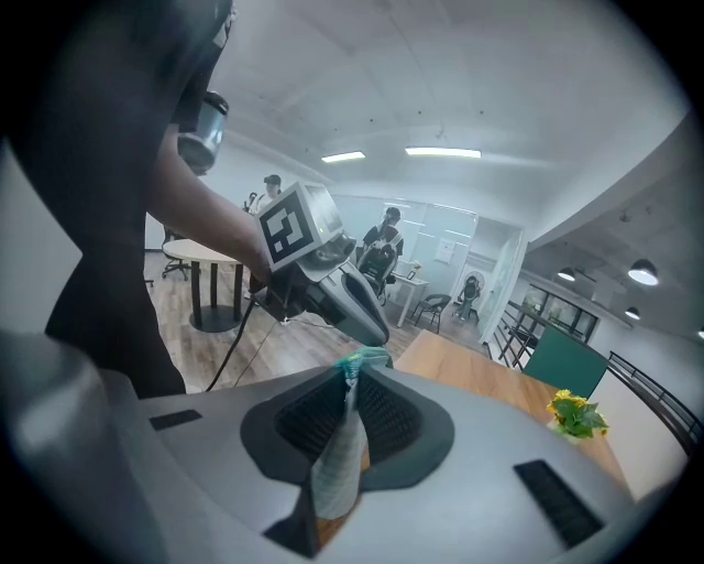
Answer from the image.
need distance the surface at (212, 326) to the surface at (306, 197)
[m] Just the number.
1.75
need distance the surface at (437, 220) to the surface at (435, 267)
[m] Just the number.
0.93
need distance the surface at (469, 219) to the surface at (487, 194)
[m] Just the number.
0.65
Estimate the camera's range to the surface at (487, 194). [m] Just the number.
2.43
